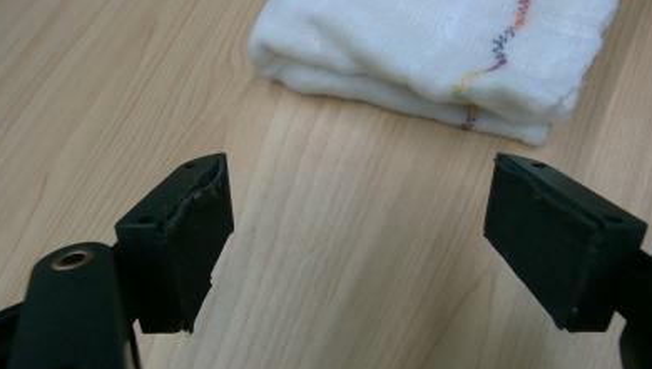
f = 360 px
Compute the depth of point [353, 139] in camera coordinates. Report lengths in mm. 162mm
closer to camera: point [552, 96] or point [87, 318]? point [87, 318]
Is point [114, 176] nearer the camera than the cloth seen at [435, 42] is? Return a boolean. false
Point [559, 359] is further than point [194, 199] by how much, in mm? 32mm
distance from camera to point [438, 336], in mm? 124mm
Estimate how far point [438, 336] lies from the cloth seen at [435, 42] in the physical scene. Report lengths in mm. 108mm
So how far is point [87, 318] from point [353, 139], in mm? 124mm
